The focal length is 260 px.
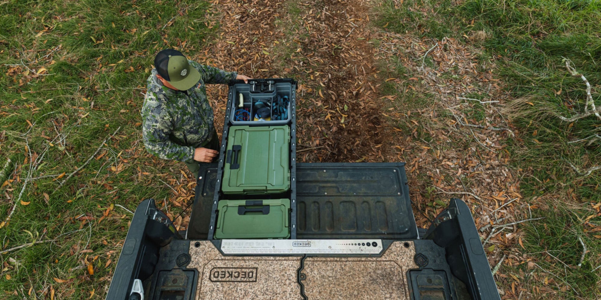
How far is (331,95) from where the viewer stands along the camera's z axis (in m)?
6.56

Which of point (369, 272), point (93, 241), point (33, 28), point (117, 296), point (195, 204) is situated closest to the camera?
point (117, 296)

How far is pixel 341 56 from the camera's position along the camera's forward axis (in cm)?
717

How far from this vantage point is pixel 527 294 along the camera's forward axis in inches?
172

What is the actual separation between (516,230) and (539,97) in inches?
128

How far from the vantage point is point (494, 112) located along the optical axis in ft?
20.1

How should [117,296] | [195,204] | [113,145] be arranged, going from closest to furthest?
1. [117,296]
2. [195,204]
3. [113,145]

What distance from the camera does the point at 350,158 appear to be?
5754mm

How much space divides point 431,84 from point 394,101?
110 cm

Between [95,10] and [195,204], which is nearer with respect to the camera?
[195,204]

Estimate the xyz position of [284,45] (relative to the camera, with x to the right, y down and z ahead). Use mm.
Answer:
(-457, -2921, 7336)

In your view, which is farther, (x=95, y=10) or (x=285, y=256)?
(x=95, y=10)

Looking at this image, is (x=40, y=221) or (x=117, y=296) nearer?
(x=117, y=296)

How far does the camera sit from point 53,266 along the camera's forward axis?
4625 millimetres

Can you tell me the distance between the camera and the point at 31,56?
691 cm

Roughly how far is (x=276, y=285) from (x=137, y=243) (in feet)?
4.38

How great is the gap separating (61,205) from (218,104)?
12.2 feet

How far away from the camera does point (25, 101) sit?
20.6 feet

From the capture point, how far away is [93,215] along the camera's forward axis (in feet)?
16.8

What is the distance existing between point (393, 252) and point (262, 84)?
3248mm

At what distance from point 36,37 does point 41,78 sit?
62.4 inches

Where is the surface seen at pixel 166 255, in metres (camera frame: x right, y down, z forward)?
(-1.39, 1.10, 2.74)

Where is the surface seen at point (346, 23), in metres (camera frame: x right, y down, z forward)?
(1.34, -3.74, 7.74)
